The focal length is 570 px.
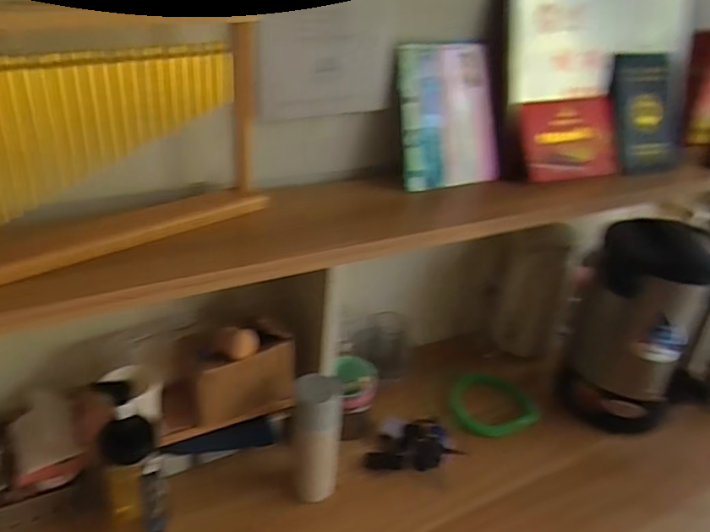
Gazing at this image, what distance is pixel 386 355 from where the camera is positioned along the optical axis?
1.011 meters

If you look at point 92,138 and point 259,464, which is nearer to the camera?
point 92,138

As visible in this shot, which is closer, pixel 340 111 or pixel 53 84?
pixel 53 84

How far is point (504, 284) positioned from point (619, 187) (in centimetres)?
26.2

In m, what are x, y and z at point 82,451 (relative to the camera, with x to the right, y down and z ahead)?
(-0.358, 0.243, 0.748)

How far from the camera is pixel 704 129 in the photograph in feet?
3.549

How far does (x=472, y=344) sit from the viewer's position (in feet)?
3.680

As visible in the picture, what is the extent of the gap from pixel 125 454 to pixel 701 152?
1111 millimetres

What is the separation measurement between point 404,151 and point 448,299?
35.5cm

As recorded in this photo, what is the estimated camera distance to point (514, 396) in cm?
106.3

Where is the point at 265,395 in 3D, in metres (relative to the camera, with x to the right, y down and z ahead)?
(-0.125, 0.182, 0.800)

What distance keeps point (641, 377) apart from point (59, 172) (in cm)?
87.7

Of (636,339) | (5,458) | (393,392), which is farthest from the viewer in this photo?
(393,392)

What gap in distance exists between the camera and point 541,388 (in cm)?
106.1

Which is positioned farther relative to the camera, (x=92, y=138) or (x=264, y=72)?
(x=264, y=72)

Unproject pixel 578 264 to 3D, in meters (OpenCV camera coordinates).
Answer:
(0.414, -0.002, 1.055)

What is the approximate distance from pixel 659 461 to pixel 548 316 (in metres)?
0.292

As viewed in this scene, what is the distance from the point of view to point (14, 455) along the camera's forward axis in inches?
29.37

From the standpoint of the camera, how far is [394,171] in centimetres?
87.3

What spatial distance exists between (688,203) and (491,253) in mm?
479

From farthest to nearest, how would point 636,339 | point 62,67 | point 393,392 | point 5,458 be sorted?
point 393,392 > point 636,339 > point 5,458 > point 62,67

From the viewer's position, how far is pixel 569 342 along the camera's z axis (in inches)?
39.84

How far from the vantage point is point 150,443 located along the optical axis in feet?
2.276
